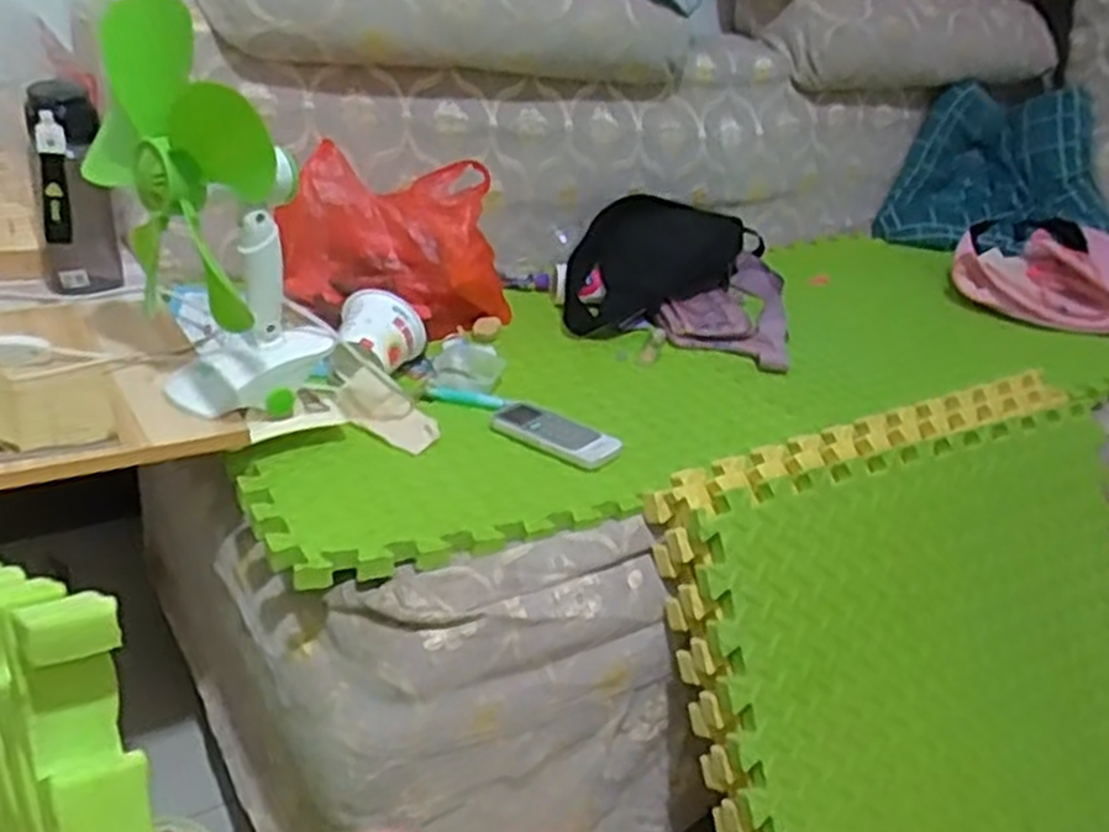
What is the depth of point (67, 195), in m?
0.917
